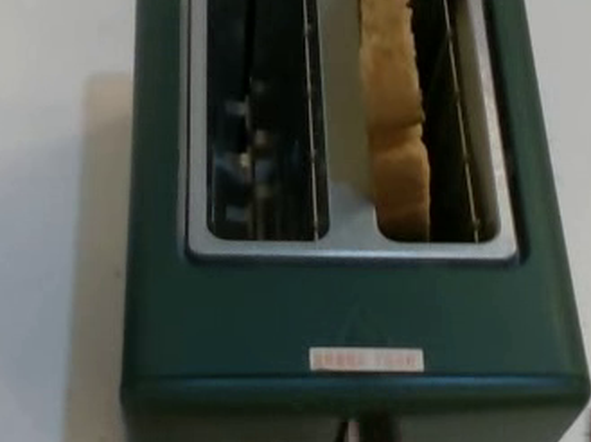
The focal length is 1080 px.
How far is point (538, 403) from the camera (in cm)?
29.1
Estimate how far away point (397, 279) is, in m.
0.297
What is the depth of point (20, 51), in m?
0.525
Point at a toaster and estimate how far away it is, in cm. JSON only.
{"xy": [338, 331], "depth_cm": 28.9}
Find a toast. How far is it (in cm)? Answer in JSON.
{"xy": [387, 63], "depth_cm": 28.1}
